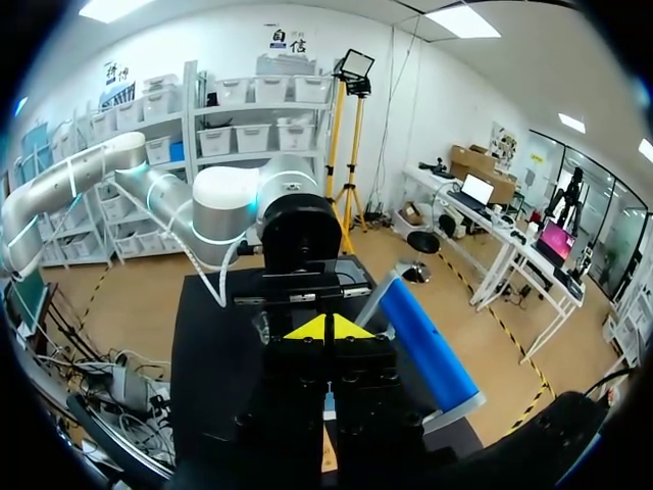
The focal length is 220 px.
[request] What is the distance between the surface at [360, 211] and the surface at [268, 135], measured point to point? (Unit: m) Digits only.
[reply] 1.30
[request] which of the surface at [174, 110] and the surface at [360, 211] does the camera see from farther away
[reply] surface at [360, 211]
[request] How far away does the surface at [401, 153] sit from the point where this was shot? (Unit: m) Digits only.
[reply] 2.55
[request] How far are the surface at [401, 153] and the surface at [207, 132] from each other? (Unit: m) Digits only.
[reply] 2.26
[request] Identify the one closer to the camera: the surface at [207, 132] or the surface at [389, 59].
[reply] surface at [207, 132]
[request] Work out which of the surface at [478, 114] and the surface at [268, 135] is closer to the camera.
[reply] surface at [268, 135]
